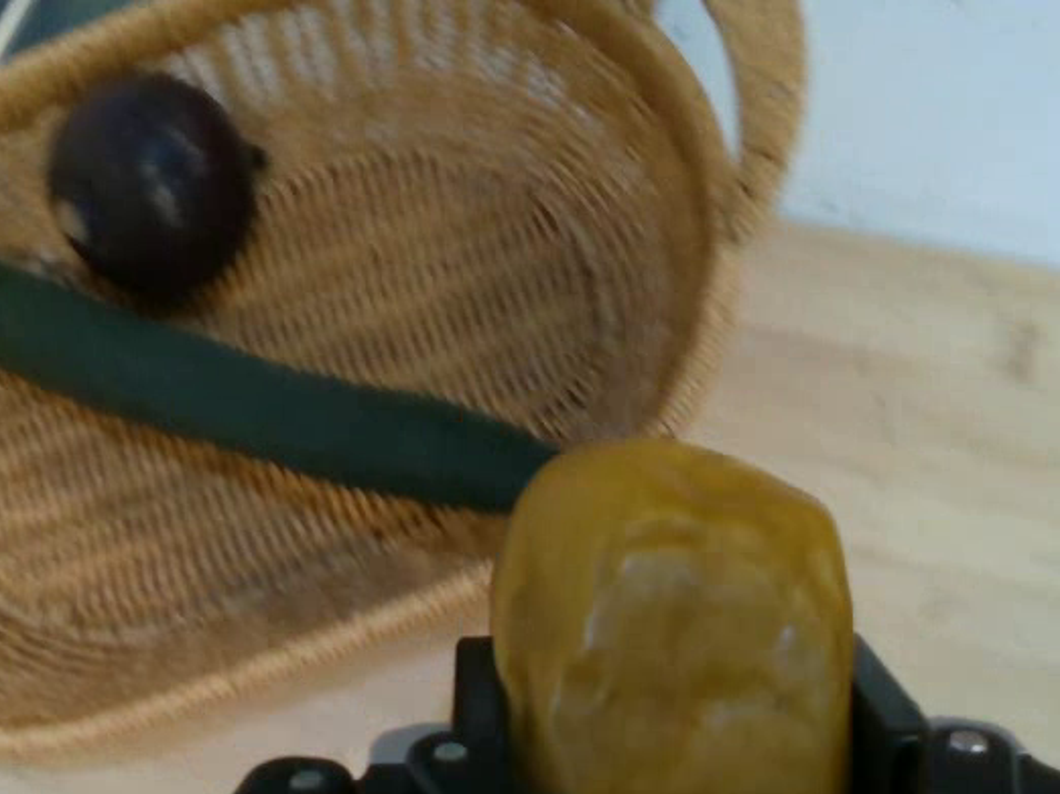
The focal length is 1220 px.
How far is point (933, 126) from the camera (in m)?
0.455
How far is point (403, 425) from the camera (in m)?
0.378
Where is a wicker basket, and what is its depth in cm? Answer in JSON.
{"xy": [187, 699], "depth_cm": 37.0}
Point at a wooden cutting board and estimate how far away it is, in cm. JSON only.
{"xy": [937, 407], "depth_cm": 41.8}
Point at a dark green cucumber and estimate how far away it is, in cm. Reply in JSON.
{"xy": [230, 397], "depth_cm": 41.3}
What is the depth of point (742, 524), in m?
0.154
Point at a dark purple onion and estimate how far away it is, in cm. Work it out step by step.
Location: (153, 185)
Edge pixels: (75, 106), (230, 261)
Size in the image = √((230 − 75)² + (261 − 106)²) = 219 px
True size ≈ 7.5 cm
Distance from the camera = focal length × true size ÷ size in the image = 1220 × 7.5 ÷ 219 = 41.8 cm
